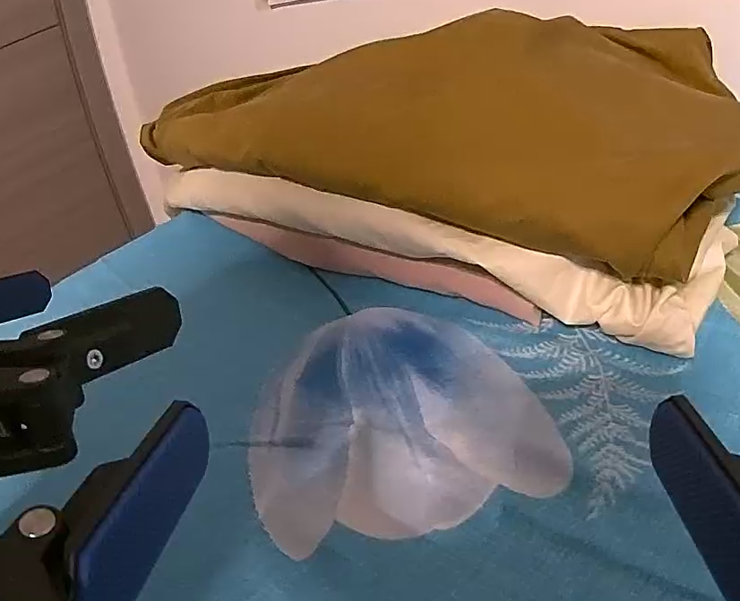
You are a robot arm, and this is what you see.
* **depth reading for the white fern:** 21.8 centimetres
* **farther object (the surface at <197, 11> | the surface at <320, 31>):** the surface at <197, 11>
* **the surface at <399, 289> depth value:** 30.9 centimetres
